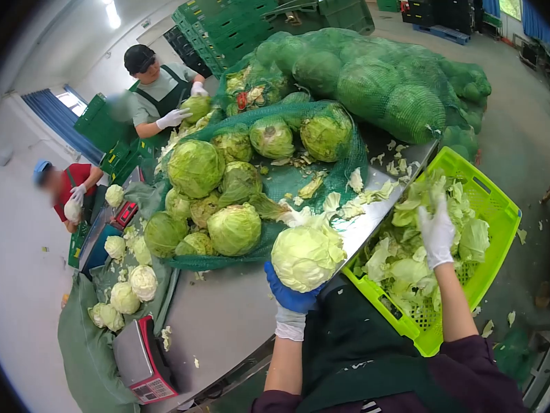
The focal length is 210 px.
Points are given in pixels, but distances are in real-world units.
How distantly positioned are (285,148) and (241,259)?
0.370 metres

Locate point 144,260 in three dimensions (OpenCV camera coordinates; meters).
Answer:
(-0.529, 0.207, 0.708)

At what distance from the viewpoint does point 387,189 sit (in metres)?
0.529

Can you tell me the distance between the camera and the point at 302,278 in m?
0.367

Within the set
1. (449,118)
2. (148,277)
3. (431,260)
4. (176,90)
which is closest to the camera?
(431,260)

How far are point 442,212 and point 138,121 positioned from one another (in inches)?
58.46

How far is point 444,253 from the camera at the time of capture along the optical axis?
1.008 ft

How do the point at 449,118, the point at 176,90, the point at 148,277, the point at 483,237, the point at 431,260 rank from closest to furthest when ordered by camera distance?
the point at 431,260 → the point at 483,237 → the point at 449,118 → the point at 148,277 → the point at 176,90

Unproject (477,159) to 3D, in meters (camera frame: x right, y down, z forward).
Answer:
(1.296, -0.334, 0.865)

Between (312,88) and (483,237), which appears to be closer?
(483,237)

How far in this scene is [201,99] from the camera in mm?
1009

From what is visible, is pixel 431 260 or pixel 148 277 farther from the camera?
pixel 148 277

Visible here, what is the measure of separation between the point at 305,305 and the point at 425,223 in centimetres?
30.8

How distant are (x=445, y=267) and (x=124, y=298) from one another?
1020 mm

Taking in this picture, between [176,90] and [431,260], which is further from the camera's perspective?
[176,90]

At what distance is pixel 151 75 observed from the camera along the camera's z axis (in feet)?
2.932

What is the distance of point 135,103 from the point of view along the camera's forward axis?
1.012m

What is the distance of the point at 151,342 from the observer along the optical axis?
558mm

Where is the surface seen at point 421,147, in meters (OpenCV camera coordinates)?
(0.461, -0.198, 0.536)

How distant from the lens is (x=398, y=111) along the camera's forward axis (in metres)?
0.377

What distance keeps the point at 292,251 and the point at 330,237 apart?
84 mm

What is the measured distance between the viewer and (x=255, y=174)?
642 mm

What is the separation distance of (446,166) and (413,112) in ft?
1.301
